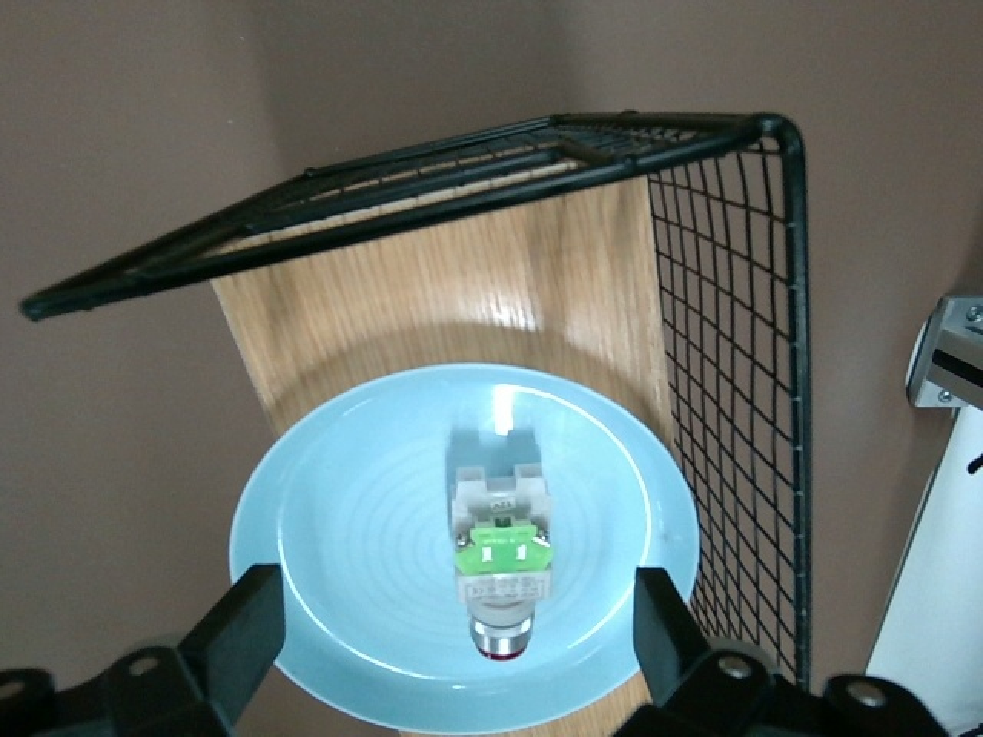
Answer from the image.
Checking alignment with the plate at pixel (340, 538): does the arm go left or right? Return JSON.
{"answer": "left"}

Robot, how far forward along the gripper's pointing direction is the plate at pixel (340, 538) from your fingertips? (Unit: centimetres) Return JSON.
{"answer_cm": 8.2}

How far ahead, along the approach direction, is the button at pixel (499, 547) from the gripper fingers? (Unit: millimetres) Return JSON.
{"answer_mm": 53}

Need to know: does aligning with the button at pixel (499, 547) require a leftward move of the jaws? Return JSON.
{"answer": false}

